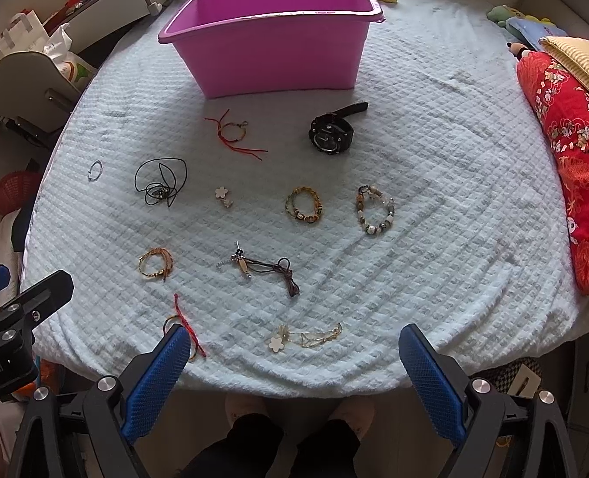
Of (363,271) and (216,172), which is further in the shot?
(216,172)

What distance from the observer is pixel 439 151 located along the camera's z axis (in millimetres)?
400

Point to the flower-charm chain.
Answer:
[302,338]

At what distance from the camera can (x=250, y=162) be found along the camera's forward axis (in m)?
0.415

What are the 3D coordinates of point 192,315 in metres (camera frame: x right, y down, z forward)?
(-0.143, 0.105, 0.343)

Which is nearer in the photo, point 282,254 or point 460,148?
point 282,254

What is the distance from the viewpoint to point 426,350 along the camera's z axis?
8.7cm

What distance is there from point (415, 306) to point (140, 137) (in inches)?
23.19

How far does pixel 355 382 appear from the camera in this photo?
0.300 meters

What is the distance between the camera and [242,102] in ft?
1.523

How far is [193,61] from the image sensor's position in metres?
0.368

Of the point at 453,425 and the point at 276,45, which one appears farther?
the point at 276,45

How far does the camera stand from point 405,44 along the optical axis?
0.514 meters

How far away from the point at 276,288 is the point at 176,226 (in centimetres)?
18.5

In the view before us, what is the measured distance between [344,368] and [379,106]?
17.35 inches

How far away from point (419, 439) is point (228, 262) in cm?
91.4

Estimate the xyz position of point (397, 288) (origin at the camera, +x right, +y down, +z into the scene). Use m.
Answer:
(0.138, 0.064, 0.335)

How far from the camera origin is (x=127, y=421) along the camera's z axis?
0.056 metres
